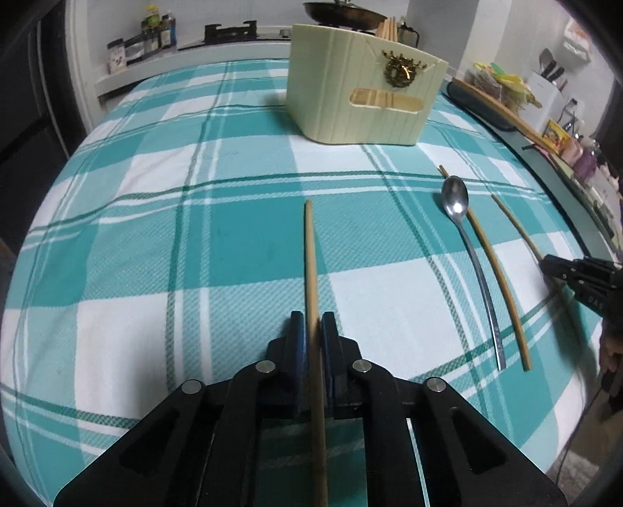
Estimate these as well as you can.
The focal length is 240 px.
What distance separates the wooden chopstick located at (x=310, y=254) from the camera in cm? Round it.
15 cm.
Work out how much farther the loose chopstick located at (x=495, y=268) lies from the camera than pixel (x=232, y=309) does. Report lengths in cm. Round it.
Depth difference is 4 cm.
What's the camera's distance to pixel (x=274, y=168) in cm? Round it.
The depth is 20 cm.
whether pixel (x=433, y=131) is farther from the viewer than the metal spoon located at (x=455, y=199)
Reply YES or NO.
YES
depth from camera for the cream wooden holder located at (x=350, y=97)
Report lengths in cm. Round it.
The cream wooden holder located at (x=350, y=97) sits about 19 cm away.
